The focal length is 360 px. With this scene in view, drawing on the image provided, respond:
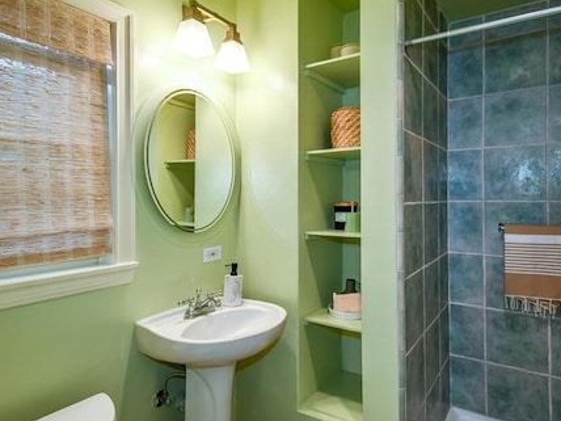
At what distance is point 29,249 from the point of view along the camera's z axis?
49.4 inches

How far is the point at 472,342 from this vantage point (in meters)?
2.04

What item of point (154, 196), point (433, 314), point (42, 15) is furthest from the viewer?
point (433, 314)

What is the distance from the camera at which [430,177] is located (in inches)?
68.5

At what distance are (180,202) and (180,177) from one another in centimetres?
11

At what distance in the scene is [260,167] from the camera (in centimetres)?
182

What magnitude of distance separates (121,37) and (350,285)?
1511mm

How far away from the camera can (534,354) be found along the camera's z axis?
185cm

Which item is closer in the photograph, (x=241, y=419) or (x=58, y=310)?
(x=58, y=310)

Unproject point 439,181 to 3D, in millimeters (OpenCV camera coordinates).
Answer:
(904, -165, 1914)

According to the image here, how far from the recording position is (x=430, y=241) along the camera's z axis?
1.75 meters

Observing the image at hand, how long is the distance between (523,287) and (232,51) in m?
1.91

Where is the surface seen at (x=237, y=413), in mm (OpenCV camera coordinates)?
(-206, 1053, 1972)

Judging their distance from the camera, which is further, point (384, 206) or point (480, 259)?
point (480, 259)

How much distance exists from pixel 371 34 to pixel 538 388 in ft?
6.64

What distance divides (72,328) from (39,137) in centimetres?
66

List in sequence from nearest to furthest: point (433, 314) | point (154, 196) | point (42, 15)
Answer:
point (42, 15) < point (154, 196) < point (433, 314)

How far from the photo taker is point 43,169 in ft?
4.16

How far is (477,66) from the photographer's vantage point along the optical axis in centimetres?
193

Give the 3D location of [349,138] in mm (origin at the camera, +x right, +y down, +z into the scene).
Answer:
(336, -348, 1660)

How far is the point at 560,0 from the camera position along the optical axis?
1699mm

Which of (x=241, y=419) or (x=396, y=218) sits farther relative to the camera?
(x=241, y=419)

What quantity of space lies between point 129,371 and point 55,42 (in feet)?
4.08
